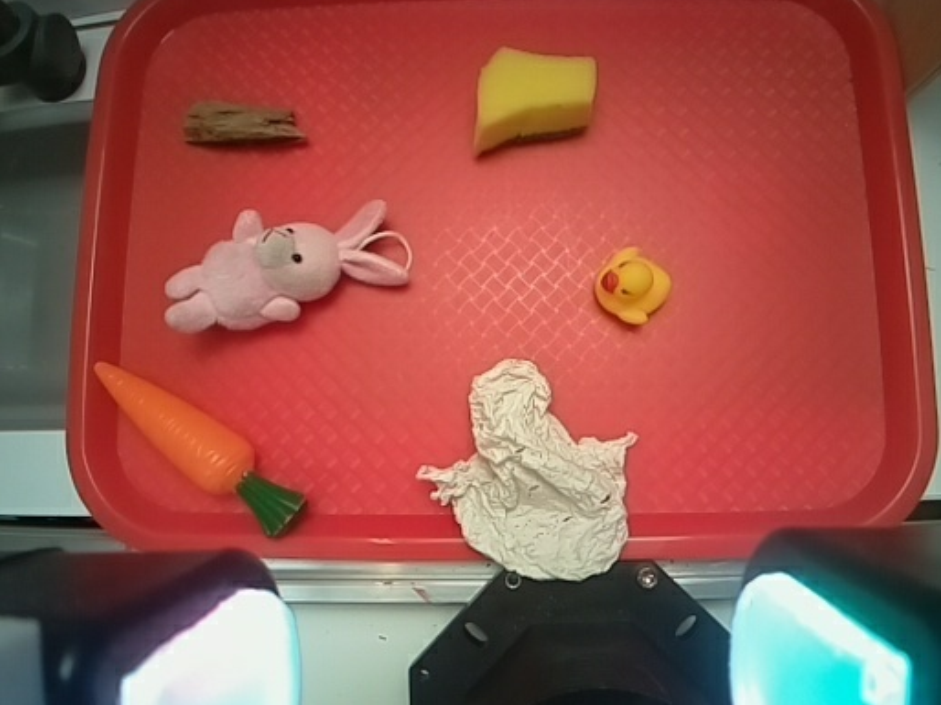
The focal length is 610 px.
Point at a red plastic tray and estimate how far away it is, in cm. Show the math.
Location: (874, 251)
Edge pixels: (80, 258), (922, 252)
Size in the image = √((922 - 80)² + (258 - 252)²) = 842 px
Actual size ≈ 43.3 cm
Depth = focal length × actual size / size in the image = 610 × 43.3 / 842 = 31.4 cm
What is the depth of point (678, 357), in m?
0.302
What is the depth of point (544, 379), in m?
0.283
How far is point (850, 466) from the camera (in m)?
0.295
